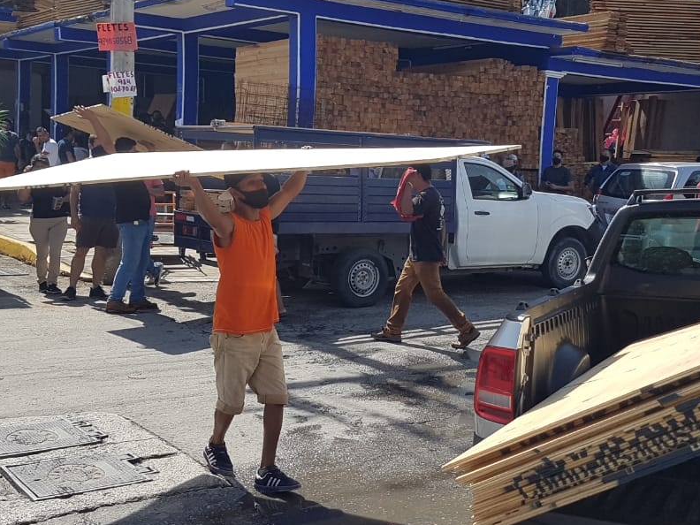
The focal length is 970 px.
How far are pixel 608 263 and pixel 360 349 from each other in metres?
3.93

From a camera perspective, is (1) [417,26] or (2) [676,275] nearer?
(2) [676,275]

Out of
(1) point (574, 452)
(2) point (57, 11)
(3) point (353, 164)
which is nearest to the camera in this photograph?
(1) point (574, 452)

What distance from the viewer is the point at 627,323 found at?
495cm

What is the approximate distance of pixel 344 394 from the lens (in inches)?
280

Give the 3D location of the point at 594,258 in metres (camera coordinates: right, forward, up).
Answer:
(1.30, 5.12, 0.02)

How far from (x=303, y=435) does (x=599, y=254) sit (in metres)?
2.24

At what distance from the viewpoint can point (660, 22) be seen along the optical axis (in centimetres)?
2036

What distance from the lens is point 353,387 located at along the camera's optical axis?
24.0ft

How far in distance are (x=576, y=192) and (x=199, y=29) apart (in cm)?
807

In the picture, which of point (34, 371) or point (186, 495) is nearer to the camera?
point (186, 495)

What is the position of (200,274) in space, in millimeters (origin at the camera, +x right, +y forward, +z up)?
(-1918, 12702, -150)

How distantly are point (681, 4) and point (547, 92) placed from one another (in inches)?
187

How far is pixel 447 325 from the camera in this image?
986 cm

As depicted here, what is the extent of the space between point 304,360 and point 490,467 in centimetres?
501

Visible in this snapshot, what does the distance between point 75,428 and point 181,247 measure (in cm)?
513

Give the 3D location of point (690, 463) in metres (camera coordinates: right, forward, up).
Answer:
(1.46, 4.10, -0.86)

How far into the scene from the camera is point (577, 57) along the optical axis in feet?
59.9

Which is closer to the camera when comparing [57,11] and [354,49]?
[354,49]

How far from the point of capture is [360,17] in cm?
1542

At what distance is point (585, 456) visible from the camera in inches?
123

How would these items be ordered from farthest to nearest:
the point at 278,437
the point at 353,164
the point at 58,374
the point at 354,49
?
1. the point at 354,49
2. the point at 58,374
3. the point at 278,437
4. the point at 353,164

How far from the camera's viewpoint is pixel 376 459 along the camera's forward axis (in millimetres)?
5686
